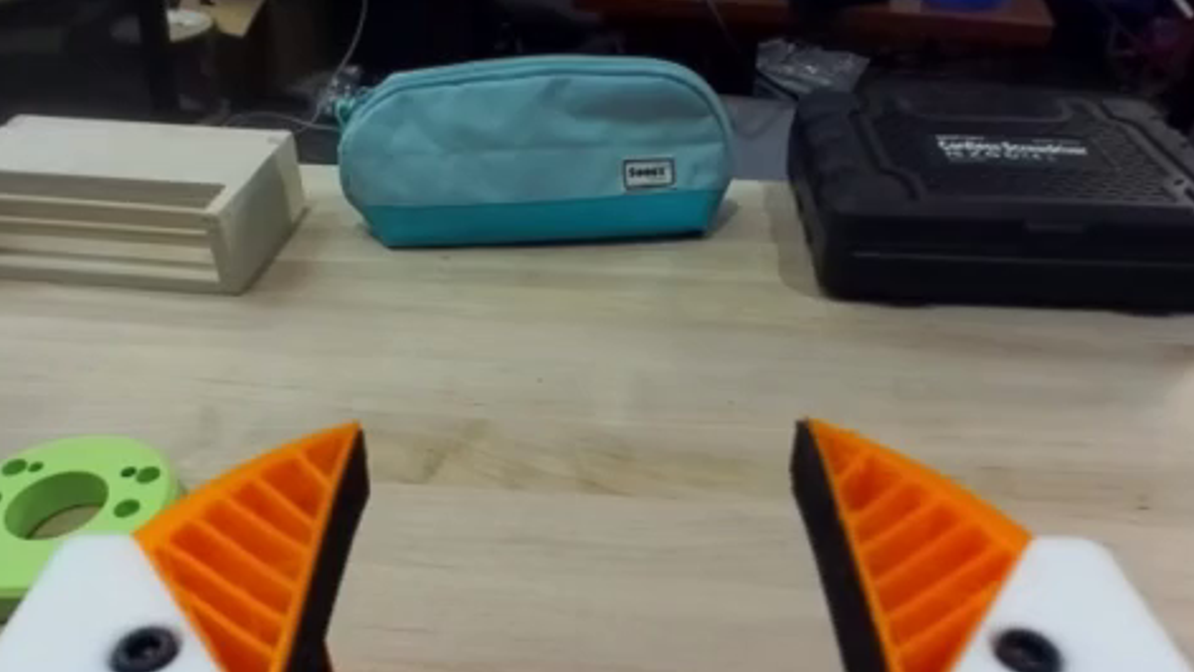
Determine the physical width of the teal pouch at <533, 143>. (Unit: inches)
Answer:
Around 4.2 in.
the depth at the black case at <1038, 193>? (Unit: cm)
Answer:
Around 48.5 cm.
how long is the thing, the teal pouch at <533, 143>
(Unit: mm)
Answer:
Around 237 mm.
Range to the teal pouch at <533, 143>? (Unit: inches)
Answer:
Around 21.4 in.
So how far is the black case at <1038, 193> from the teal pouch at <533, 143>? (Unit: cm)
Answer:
Around 27.6 cm.
